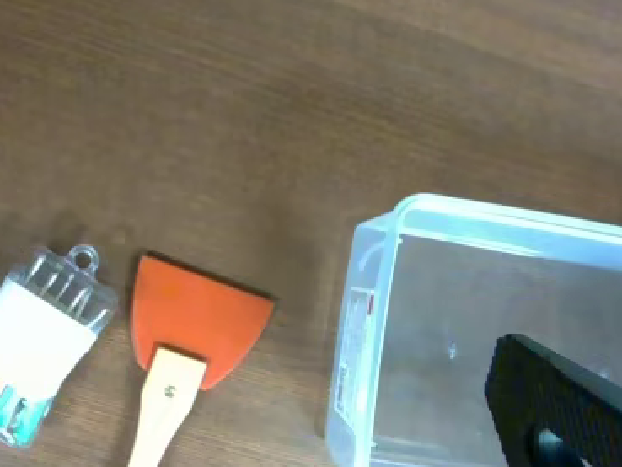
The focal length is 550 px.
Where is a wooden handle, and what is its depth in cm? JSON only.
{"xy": [174, 376], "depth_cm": 35.5}
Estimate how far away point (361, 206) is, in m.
0.41
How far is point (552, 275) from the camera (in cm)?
41.5
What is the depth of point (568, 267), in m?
0.42
